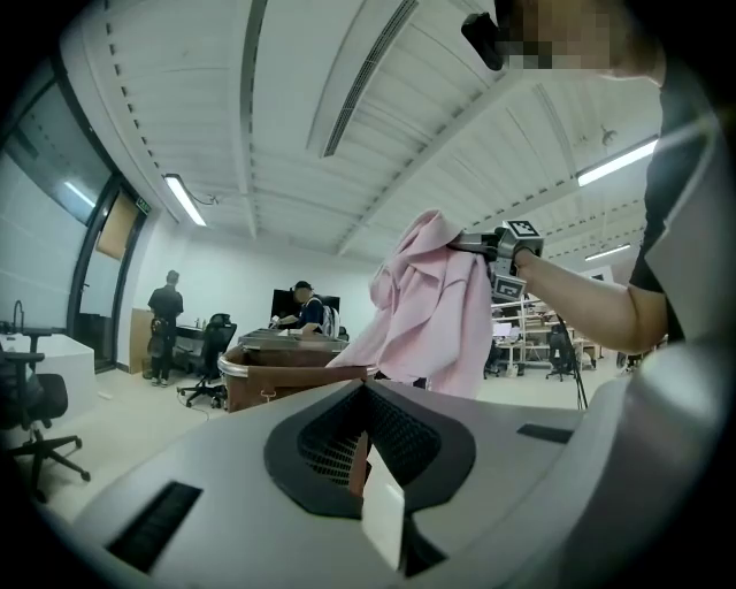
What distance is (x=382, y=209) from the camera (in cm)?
234.3

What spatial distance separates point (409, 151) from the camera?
153.7cm

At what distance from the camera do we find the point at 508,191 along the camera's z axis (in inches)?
71.12

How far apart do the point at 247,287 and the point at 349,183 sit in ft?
8.523

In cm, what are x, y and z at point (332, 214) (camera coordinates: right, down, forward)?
(-53.4, -124.8, 266.4)

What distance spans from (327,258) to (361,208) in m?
1.535

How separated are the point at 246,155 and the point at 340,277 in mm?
2833

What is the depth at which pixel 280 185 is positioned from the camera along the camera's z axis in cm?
205.9

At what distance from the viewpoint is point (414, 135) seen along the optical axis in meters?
1.338

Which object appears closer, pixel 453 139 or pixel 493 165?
pixel 453 139

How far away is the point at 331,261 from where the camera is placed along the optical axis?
3815 mm

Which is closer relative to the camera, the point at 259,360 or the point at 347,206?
the point at 259,360

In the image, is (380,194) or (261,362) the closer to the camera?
(261,362)

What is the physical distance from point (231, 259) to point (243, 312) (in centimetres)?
106.2

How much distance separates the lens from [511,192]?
181.3 centimetres

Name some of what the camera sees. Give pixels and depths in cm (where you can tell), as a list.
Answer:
- cart (286, 371): 34.0 cm
- cloth (424, 311)

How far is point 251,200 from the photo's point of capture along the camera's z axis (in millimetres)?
2107

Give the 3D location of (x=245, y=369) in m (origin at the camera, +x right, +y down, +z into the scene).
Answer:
(-0.252, 0.165, 0.303)
